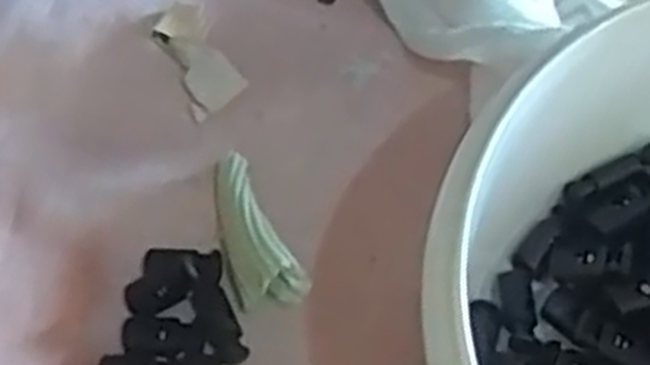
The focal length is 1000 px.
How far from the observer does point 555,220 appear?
0.268 metres

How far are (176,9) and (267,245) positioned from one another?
3.43 inches

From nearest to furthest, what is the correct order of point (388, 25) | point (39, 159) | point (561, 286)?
point (561, 286) → point (39, 159) → point (388, 25)

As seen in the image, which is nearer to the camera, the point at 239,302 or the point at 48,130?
the point at 239,302

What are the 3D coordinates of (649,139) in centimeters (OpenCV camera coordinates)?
(8.5, -1.1, 26.6)

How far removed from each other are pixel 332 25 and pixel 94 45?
74 millimetres

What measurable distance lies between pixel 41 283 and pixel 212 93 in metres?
0.073

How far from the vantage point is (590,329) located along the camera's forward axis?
248 mm

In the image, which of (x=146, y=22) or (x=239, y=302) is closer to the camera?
(x=239, y=302)

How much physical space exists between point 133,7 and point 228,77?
41mm

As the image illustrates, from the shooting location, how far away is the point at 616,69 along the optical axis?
0.240 meters

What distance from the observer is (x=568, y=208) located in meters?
0.267

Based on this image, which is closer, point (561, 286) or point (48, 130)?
point (561, 286)

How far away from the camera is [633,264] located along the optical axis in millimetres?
252

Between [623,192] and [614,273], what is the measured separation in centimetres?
2.3

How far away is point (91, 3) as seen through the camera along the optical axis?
1.002 feet

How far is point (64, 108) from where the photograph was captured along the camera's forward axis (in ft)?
0.971

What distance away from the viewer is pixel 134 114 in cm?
29.3

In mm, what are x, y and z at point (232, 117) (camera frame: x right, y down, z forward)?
(-27, -19, 286)

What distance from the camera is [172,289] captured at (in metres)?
0.262

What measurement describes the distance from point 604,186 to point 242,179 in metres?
0.096

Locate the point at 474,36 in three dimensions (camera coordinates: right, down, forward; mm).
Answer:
(41, -40, 278)

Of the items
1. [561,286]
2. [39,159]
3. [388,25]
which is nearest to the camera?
[561,286]
